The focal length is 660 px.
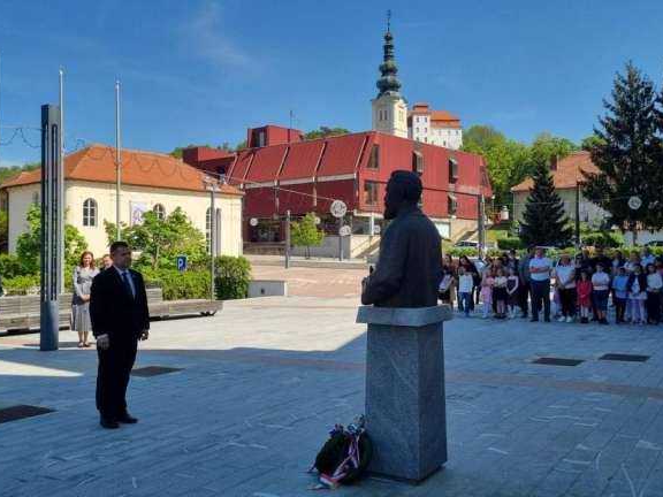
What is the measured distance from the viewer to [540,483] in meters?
4.71

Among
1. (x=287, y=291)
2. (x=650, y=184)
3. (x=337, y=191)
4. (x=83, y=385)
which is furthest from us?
(x=337, y=191)

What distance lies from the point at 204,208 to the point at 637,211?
102 feet

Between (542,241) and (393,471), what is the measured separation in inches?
1867

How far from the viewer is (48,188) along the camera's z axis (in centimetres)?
1210

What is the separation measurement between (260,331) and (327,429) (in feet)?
28.3

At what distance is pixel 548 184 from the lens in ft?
162

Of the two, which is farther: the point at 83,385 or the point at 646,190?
the point at 646,190

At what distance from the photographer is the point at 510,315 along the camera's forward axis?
17.3m

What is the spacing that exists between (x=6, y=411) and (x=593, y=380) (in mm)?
7057

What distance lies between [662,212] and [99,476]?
1673 inches

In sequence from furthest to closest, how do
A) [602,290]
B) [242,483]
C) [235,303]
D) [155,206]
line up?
[155,206] > [235,303] > [602,290] > [242,483]

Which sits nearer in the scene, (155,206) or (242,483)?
(242,483)

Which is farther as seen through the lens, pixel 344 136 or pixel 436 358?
pixel 344 136

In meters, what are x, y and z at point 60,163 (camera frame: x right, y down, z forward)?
(-4.95, -1.55, 12.47)

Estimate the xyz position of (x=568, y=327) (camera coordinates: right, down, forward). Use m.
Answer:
(5.40, 1.80, 14.85)

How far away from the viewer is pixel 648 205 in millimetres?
41278

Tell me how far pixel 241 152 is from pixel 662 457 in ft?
234

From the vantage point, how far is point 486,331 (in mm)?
14258

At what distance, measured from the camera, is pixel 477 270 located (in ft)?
65.8

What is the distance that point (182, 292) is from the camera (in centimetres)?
2429

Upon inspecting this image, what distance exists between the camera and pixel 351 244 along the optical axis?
61499mm

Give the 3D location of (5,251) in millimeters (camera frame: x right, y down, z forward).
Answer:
(-26154, 231, 55043)
